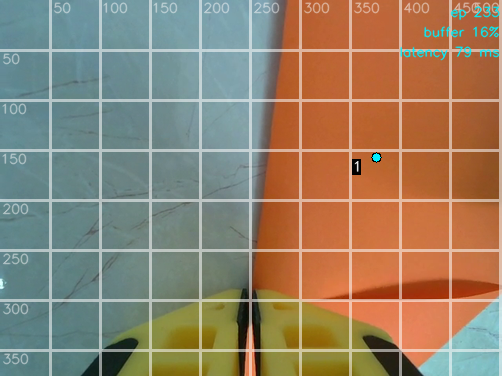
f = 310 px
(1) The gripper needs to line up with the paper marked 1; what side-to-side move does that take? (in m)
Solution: right by 0.040
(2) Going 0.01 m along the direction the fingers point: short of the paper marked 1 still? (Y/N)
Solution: Y
